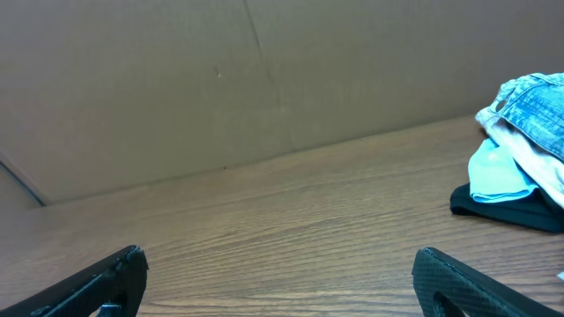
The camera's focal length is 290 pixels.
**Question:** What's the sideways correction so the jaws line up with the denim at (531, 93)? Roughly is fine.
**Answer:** 31 cm right.

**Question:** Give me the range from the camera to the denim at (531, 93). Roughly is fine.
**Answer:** 35 cm.

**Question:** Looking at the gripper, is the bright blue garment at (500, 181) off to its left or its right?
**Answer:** Right.

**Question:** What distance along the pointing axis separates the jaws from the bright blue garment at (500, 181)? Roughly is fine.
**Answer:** 21 cm.

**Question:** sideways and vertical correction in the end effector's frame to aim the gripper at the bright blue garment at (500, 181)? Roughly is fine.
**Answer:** 25 cm right, 9 cm down.

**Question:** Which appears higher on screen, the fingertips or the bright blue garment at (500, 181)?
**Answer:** The bright blue garment at (500, 181).

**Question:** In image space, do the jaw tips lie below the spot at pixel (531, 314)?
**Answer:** No.

